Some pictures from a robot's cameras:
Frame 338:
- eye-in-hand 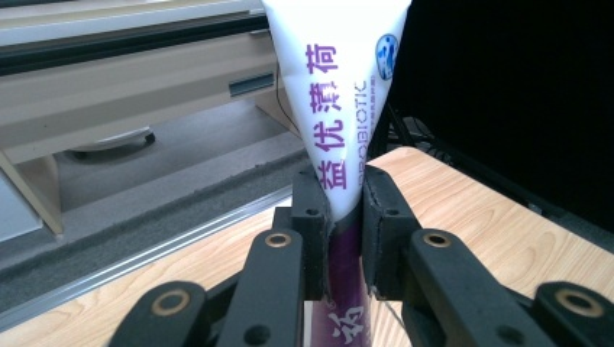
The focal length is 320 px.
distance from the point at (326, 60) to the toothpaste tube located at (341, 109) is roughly 13 mm
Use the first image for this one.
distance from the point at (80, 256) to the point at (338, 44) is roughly 1393 mm
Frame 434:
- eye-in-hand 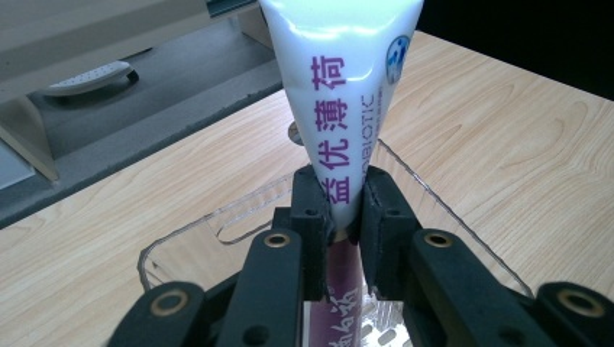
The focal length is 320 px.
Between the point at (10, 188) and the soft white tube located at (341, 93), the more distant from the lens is the point at (10, 188).
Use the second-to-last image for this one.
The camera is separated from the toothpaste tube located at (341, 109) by 82 mm.
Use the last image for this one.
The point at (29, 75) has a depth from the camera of 982 mm.
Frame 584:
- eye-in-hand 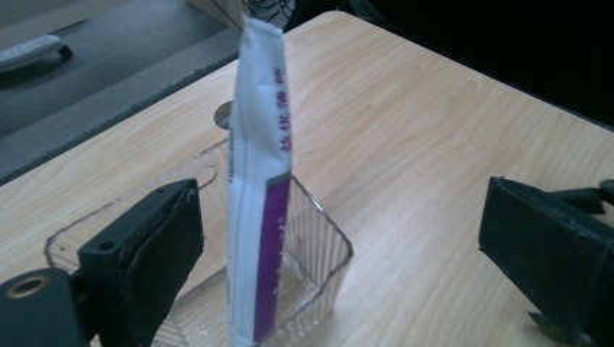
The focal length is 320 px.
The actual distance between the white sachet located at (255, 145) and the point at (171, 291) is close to 87 mm.
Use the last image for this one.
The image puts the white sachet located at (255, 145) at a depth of 151 mm.
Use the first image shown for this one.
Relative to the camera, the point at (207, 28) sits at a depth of 884 mm.
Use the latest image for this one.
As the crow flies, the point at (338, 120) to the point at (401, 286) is 179 mm.
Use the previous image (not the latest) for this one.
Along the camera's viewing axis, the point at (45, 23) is 935 mm out.
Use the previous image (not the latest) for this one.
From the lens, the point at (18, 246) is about 264 mm away.
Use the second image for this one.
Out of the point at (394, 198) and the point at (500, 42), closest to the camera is the point at (394, 198).
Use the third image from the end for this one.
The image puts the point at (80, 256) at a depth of 1139 mm.
